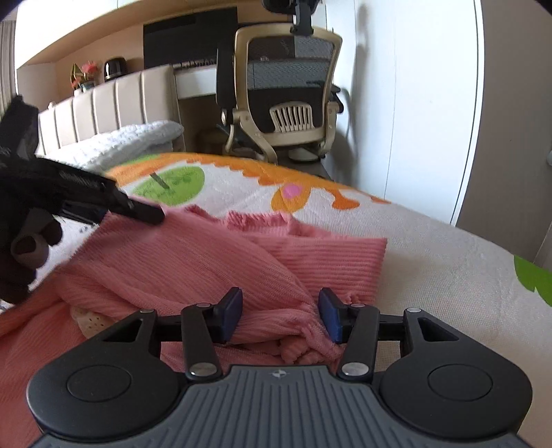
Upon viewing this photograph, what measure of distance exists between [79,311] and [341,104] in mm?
1244

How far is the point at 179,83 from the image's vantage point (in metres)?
1.252

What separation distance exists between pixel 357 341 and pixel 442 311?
120 mm

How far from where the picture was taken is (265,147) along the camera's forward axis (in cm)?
96.3

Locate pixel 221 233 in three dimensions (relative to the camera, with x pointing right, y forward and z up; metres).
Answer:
(-0.042, 0.184, -0.001)

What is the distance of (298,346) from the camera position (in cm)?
11.4

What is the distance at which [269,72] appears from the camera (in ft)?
2.855

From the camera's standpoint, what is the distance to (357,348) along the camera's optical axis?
64 mm

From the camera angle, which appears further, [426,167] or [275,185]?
[426,167]

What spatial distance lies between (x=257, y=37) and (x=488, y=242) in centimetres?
92.6

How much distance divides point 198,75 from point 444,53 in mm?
1296

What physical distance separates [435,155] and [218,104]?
28.54 inches

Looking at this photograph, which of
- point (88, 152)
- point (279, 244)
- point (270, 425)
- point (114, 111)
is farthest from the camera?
point (114, 111)

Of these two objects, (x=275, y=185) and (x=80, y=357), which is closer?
(x=80, y=357)

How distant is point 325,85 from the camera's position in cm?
102.1

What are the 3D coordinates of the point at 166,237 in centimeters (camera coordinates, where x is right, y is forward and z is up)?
(-8.6, 18.2, -0.4)

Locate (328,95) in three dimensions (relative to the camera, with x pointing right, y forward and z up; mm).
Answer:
(226, 1050, 632)

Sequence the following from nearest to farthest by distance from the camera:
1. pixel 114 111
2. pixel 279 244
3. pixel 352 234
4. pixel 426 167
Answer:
pixel 279 244
pixel 352 234
pixel 426 167
pixel 114 111

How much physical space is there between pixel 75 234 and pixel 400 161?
85.9cm

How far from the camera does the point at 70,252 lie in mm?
233

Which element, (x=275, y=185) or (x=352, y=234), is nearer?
(x=352, y=234)

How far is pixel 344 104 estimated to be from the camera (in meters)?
1.177

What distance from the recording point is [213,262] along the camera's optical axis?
0.547ft
